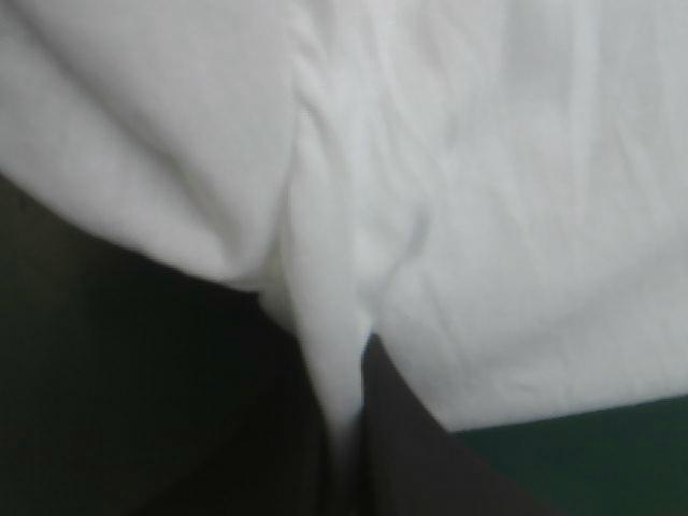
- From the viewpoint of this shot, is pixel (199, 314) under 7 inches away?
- yes
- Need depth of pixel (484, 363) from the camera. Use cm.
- 11.2 centimeters
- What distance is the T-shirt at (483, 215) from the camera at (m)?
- 0.103 meters
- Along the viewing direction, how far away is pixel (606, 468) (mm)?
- 124 millimeters
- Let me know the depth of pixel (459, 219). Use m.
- 0.103 meters
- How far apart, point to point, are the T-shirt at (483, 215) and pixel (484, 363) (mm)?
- 32 millimeters
